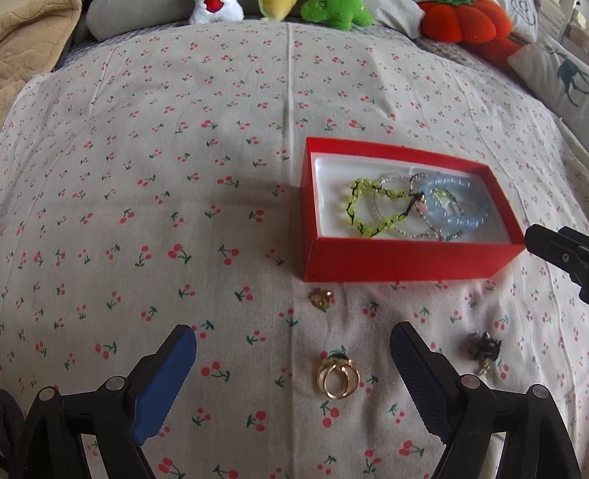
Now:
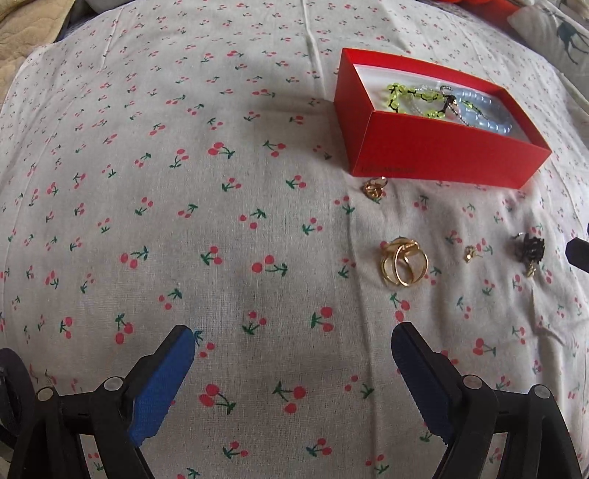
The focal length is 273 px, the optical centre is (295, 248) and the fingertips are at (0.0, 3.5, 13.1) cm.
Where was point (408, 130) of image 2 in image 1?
[355, 252]
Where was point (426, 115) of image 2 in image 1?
[383, 223]
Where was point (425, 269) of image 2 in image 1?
[357, 382]
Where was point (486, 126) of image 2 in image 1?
[454, 224]
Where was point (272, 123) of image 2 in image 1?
[231, 221]
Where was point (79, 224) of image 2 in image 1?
[61, 304]
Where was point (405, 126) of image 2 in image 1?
[351, 249]
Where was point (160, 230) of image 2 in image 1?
[126, 328]
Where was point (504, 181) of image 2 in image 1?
[472, 274]
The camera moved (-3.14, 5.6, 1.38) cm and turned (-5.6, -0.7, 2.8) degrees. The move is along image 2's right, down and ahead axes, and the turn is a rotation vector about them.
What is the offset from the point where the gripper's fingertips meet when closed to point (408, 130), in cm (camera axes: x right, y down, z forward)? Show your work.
Match in image 1: (355, 252)
Lens distortion: too large to triangulate
Depth by eye ≈ 14.4 cm
Right of the camera ≈ 6.9 cm
Down from the camera ≈ -7.1 cm
Offset = (right, down, depth) − fingertips = (6.9, -7.1, 14.4) − (0.0, 3.5, 13.1) = (6.9, -10.6, 1.3) cm
Is that point where the fingertips would close? no
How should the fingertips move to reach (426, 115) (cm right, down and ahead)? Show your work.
Match in image 1: (383, 223)
Lens distortion: too large to triangulate
Depth by eye ≈ 15.9 cm
Right of the camera ≈ 9.2 cm
Down from the camera ≈ -9.3 cm
Offset = (right, down, depth) − fingertips = (9.2, -9.3, 15.9) − (0.0, 3.5, 13.1) = (9.2, -12.8, 2.8) cm
Is that point where the fingertips would close? no
